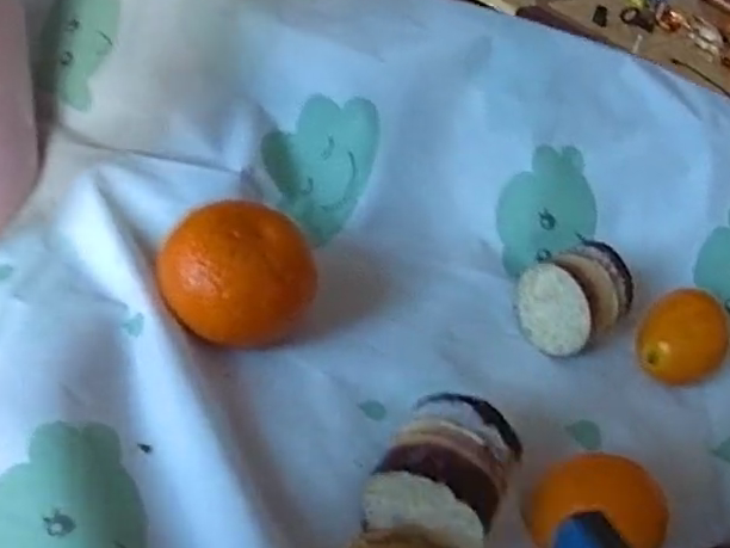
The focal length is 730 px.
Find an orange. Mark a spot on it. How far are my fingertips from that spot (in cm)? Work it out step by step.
Where the fingertips would meet: pixel (261, 507), depth: about 13.1 cm
Orange: pixel (234, 268), depth: about 20.3 cm
Forward = object depth - fingertip depth = 20.3 - 13.1 = 7.2 cm
Right of the fingertips: about -0.8 cm
Down from the fingertips: about -4.8 cm
Distance = sqrt(forward^2 + right^2 + down^2) = sqrt(7.2^2 + (-0.8)^2 + (-4.8)^2) = 8.7 cm
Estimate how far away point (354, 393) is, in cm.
21.6
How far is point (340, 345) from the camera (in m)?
0.228
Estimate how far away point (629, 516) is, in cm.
16.6
